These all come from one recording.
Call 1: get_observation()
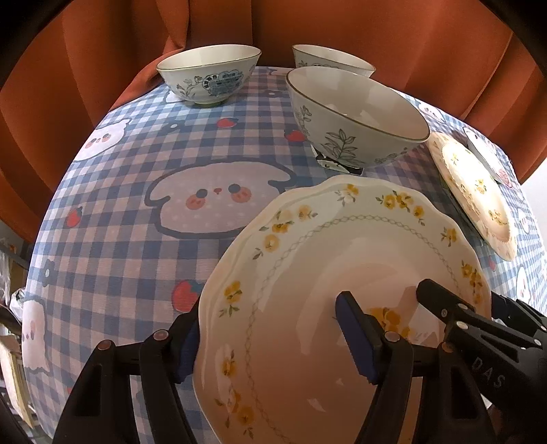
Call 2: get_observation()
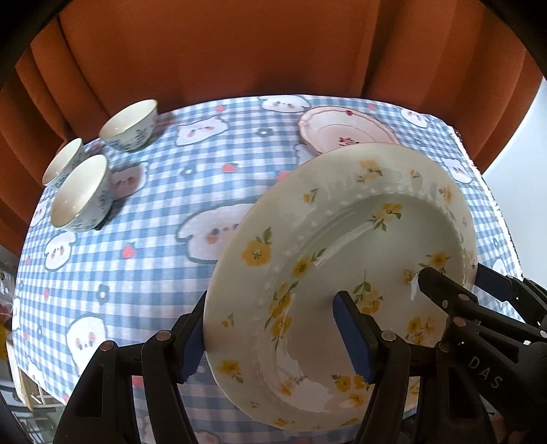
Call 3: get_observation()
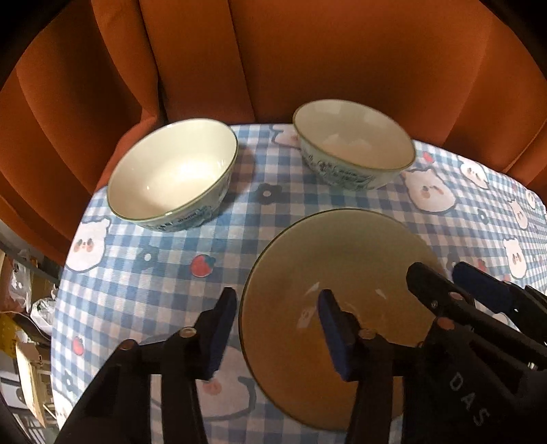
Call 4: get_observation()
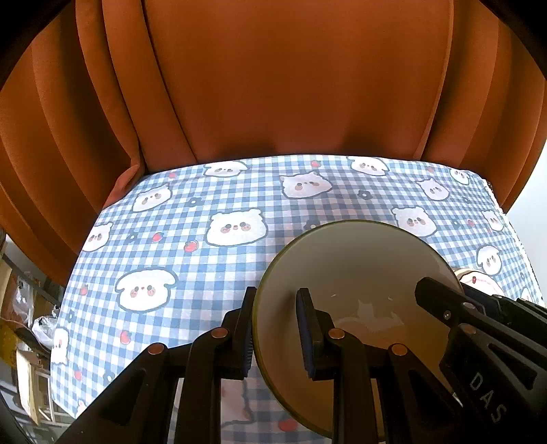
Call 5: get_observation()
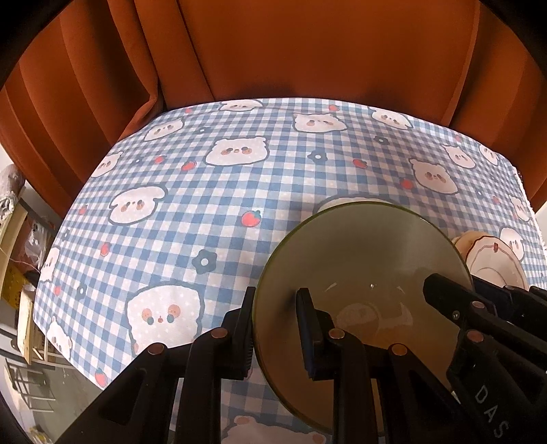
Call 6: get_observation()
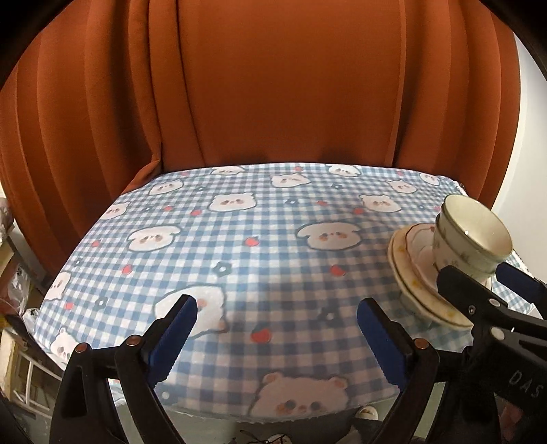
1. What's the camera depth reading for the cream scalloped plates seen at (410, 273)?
8.6 inches.
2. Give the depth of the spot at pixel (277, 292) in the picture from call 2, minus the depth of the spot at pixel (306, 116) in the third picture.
-3.4 inches.
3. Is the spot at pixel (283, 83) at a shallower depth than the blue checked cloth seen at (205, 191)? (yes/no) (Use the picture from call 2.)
No.
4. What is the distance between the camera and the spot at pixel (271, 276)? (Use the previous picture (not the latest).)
4.1 inches.
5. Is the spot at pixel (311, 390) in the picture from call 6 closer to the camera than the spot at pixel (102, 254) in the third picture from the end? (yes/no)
Yes.
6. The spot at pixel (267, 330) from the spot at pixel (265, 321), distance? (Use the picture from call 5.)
0.2 inches.
